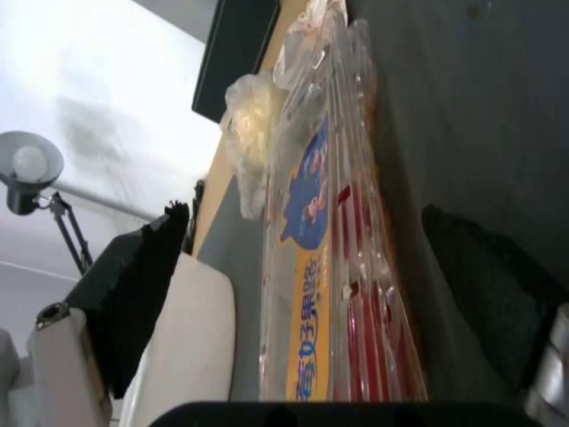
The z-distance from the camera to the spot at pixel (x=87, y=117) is 78.3 cm.
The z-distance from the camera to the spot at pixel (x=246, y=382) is 28.4 cm.
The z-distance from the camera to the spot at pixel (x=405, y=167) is 15.6 cm.
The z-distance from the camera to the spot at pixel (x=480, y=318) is 9.0 cm.
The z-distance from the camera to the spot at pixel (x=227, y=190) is 55.4 cm.
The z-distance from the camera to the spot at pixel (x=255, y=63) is 53.0 cm.
